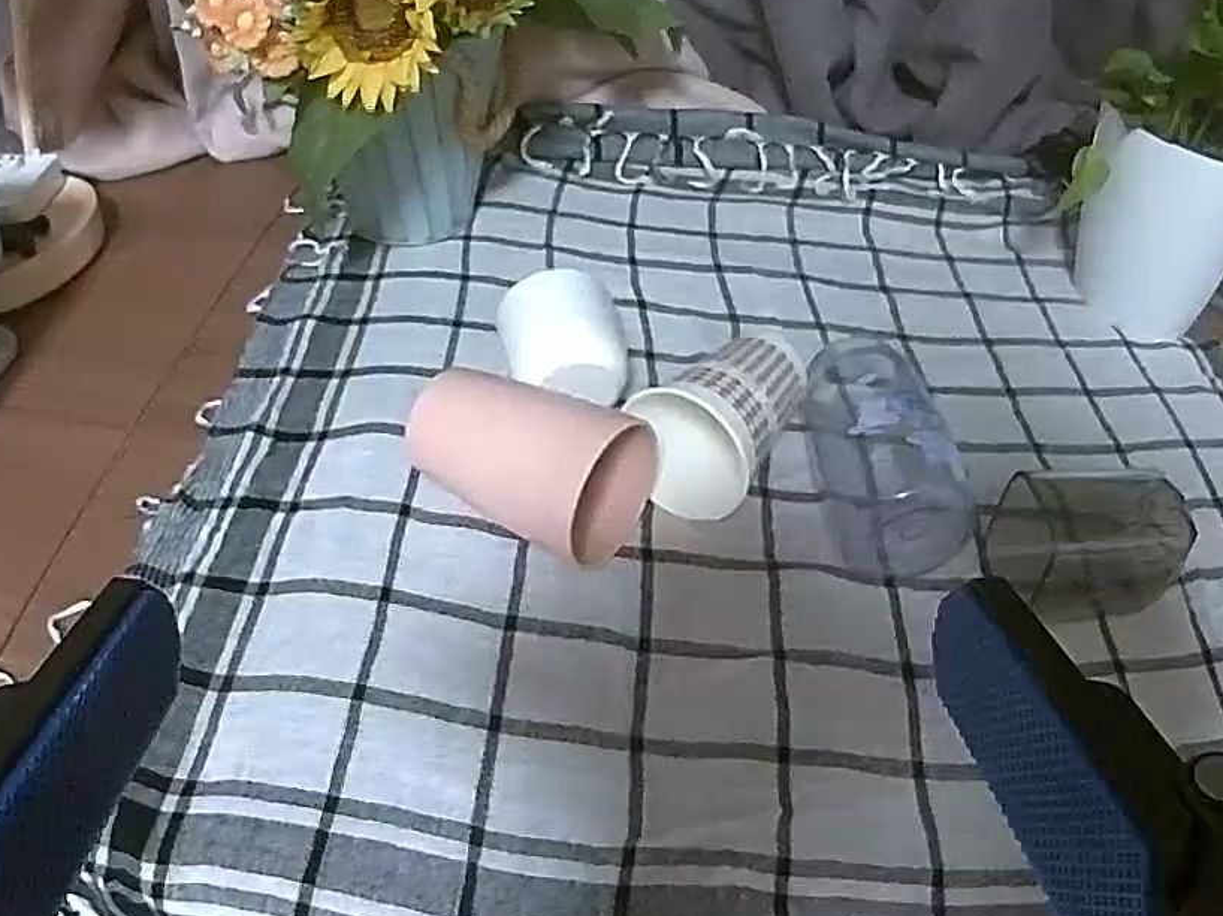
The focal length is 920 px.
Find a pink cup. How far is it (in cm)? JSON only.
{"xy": [562, 472], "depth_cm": 38.2}
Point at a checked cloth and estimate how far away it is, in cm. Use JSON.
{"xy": [446, 776], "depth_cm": 32.7}
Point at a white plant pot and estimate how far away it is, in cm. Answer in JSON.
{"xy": [1168, 217], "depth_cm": 50.9}
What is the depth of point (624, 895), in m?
0.286
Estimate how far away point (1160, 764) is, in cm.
6.6
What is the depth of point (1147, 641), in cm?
36.4
